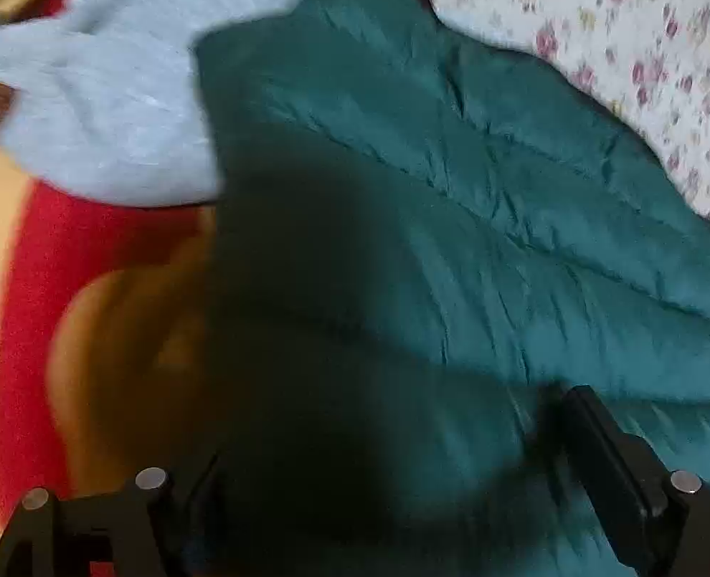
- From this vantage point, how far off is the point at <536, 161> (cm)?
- ~13.5 centimetres
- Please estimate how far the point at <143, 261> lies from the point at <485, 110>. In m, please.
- ~0.140 metres
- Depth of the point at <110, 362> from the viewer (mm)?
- ~140 millimetres
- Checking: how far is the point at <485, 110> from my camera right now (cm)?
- ~12.9 centimetres
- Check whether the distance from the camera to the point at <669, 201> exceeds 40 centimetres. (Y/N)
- N
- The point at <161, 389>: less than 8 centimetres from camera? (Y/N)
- N
